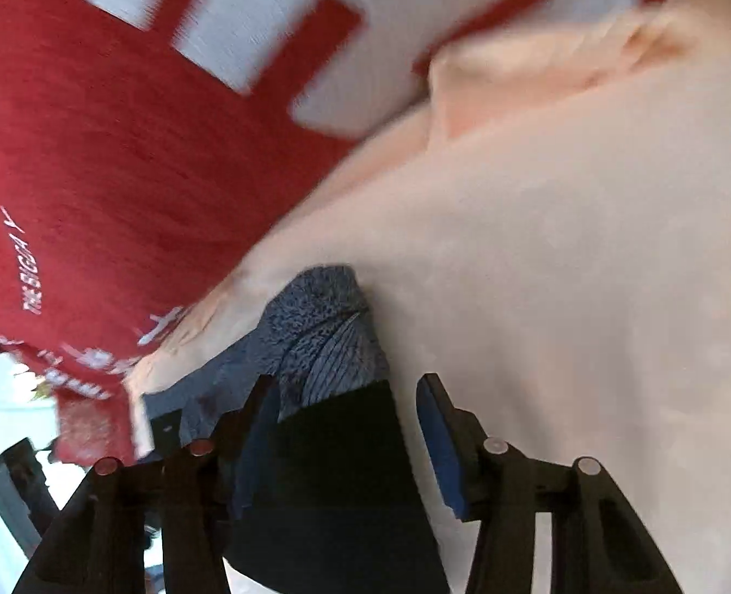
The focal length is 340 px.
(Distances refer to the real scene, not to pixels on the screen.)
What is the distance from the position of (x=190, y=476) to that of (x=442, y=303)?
0.12 m

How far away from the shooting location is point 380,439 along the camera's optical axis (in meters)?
0.16

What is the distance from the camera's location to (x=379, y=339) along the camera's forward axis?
17.1 cm

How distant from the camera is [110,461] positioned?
0.06 m

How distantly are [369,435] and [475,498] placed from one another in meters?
0.10

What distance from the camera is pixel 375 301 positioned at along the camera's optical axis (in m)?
0.17

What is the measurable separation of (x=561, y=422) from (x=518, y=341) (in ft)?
0.12

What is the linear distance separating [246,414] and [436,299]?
95mm

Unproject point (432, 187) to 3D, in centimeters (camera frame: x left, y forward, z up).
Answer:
(-3.1, 14.4, 4.9)

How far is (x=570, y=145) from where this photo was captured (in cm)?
10.6

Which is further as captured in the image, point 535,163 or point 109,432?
point 109,432

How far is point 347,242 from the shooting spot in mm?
179

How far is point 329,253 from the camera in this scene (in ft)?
0.62

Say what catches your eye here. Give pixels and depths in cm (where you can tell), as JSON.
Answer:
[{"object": "peach cloth", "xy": [572, 307], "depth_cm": 10.8}, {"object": "red blanket", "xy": [82, 155]}, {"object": "pants", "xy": [338, 481]}]

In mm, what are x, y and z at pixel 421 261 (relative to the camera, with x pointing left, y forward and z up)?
(-26, 154, 16)

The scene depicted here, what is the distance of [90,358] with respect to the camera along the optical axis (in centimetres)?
38.7

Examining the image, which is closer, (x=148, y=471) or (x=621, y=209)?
(x=148, y=471)
